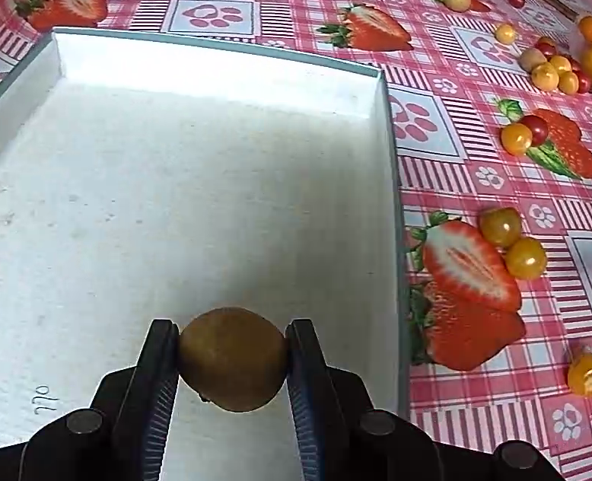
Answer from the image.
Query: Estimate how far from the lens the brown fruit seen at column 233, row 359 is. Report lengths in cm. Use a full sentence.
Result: Measured from the camera, the brown fruit seen at column 233, row 359 is 10.8 cm away.
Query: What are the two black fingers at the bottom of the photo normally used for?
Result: Gripping objects
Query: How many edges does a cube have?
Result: 12 edges
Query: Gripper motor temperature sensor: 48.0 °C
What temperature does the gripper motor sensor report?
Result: 48.0 °C
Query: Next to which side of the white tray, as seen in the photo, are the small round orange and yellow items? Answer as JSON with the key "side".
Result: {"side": "right"}
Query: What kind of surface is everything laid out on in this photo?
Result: A pink and white patterned cloth
